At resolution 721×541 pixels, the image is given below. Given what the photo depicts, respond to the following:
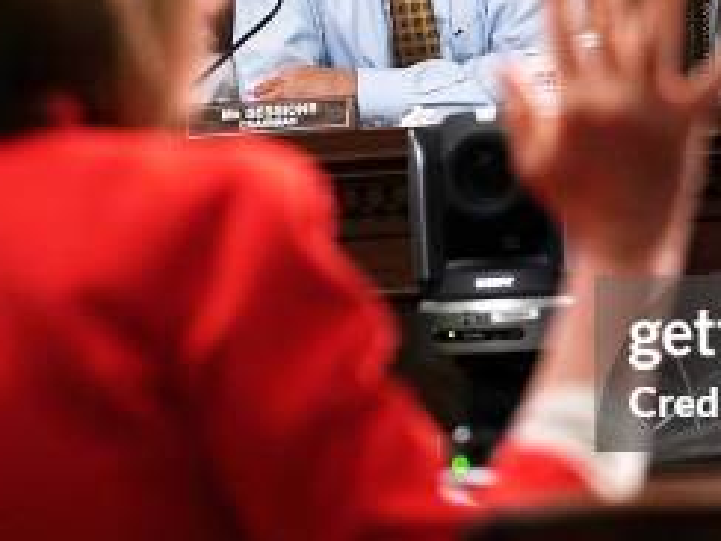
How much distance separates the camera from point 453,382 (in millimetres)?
5142

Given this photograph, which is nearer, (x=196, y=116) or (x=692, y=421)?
(x=692, y=421)

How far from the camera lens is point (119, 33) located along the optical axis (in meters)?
2.86

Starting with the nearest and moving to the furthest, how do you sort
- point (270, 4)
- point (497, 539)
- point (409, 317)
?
point (497, 539) < point (409, 317) < point (270, 4)

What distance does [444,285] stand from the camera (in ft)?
17.8

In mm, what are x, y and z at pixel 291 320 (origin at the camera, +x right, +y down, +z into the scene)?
(-29, 21, 2708)

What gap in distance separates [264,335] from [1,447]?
0.14 m

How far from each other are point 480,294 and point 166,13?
2.51 meters

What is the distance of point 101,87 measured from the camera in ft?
9.42

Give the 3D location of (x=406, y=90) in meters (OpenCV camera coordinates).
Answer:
(0.06, -0.24, 8.70)

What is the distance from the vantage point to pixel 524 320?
5.39 m

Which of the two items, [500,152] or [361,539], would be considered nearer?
[361,539]

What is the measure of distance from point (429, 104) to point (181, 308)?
583 cm

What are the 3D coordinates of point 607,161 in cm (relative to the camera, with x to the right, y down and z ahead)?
(11, -5, 284)

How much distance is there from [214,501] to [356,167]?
4926 mm

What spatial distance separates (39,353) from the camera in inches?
109

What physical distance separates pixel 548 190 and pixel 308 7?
662 centimetres

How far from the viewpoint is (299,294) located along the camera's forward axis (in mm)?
2710

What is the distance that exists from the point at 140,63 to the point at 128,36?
0.7 inches

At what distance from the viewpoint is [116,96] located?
2875 mm

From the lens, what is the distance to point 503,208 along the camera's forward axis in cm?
539

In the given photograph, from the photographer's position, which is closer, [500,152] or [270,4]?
[500,152]

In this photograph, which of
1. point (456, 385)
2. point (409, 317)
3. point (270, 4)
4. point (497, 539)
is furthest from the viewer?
point (270, 4)
